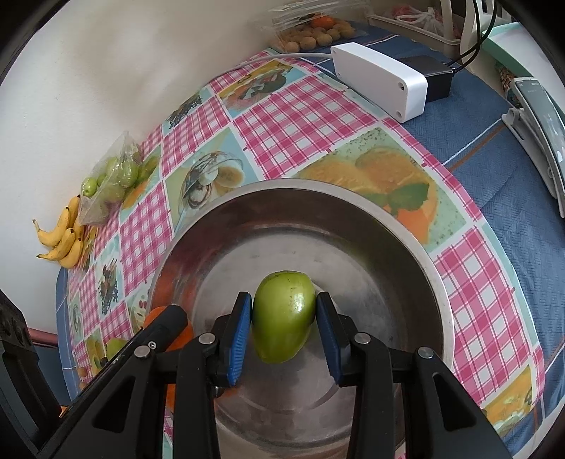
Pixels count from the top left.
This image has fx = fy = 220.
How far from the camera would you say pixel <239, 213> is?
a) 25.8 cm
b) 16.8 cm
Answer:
b
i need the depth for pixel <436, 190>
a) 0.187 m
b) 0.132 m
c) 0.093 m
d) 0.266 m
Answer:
b
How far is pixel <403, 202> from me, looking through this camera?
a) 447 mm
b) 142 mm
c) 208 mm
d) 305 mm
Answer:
b
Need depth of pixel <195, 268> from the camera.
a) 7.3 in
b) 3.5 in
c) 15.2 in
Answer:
a
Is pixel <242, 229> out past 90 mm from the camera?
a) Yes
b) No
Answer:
a
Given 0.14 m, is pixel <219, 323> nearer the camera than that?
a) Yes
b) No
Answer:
a
